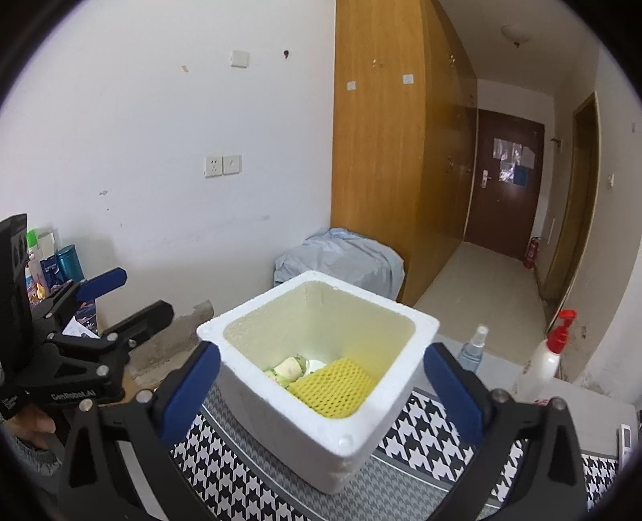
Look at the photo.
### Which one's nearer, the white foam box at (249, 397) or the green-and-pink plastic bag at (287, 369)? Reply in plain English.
Between the white foam box at (249, 397) and the green-and-pink plastic bag at (287, 369), the one more in the foreground is the white foam box.

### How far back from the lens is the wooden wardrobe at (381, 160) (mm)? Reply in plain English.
In camera coordinates, the wooden wardrobe at (381, 160) has a depth of 1244 millimeters.

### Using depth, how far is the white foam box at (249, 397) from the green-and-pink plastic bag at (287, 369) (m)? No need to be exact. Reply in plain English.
Measured point to point, the white foam box at (249, 397) and the green-and-pink plastic bag at (287, 369) are 0.13 meters apart.

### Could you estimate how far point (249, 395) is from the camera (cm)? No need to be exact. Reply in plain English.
Seen from the camera, point (249, 395) lies at a depth of 17 centimeters.

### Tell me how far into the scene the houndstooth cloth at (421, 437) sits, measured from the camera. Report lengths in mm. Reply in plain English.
The camera sees the houndstooth cloth at (421, 437) at a depth of 253 millimeters.

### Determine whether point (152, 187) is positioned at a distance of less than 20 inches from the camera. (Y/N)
N.

